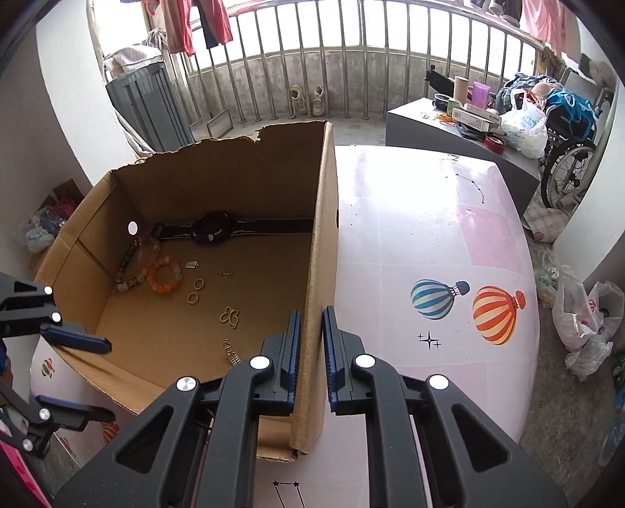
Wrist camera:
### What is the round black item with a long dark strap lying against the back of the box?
A wristwatch

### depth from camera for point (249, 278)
9 in

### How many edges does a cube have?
A cube has twelve edges.

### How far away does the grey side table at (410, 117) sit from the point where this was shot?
25 in

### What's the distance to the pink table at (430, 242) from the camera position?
9 in

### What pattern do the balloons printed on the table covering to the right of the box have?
Coloured and white stripes

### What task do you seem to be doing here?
Handling or sorting small accessories in a cardboard box

